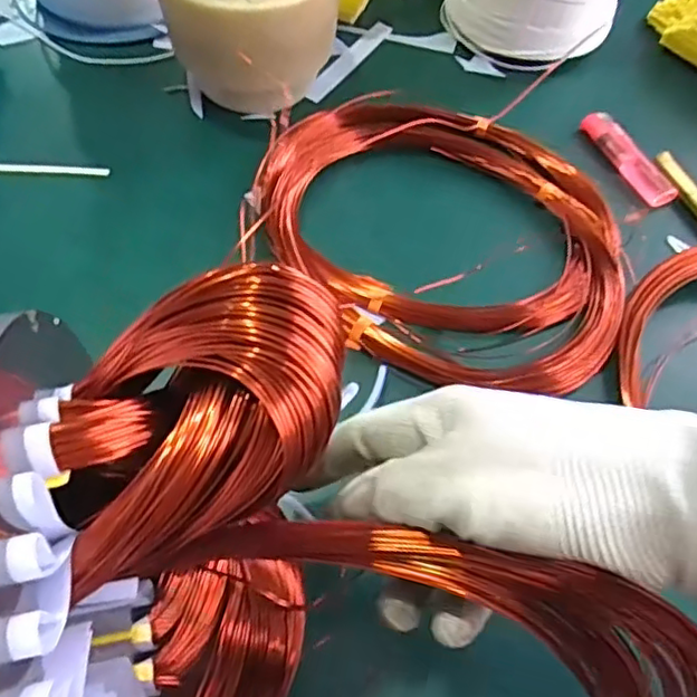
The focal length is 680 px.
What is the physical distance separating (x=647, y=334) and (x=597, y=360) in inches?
1.68

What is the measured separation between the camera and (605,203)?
0.413 m

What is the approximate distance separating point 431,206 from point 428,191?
0.011 m

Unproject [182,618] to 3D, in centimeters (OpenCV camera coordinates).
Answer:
(-5.5, 9.0, 22.7)

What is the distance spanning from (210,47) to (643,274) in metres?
0.280

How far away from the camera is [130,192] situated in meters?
0.417

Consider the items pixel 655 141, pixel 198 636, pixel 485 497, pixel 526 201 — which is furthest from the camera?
pixel 655 141

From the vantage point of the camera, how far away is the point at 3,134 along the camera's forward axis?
0.431 metres

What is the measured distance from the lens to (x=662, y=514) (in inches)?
7.46

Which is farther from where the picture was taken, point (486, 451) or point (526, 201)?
point (526, 201)

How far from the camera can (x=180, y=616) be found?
8.95 inches

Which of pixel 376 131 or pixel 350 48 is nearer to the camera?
pixel 376 131

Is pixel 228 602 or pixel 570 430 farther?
pixel 228 602

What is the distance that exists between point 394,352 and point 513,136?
18.5 centimetres

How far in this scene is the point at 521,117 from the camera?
46.1 cm

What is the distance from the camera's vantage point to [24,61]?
0.468m

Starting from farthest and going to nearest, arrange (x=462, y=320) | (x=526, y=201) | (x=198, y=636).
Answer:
1. (x=526, y=201)
2. (x=462, y=320)
3. (x=198, y=636)

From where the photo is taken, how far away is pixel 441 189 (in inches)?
16.53

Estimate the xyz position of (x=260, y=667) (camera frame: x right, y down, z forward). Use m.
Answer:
(-0.028, 0.102, 0.218)

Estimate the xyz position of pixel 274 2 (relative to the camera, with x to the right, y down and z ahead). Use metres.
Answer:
(-0.041, -0.189, 0.372)

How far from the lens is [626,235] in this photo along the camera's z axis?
0.402 metres

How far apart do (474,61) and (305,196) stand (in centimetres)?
17.7

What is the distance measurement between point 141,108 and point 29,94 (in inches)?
2.97
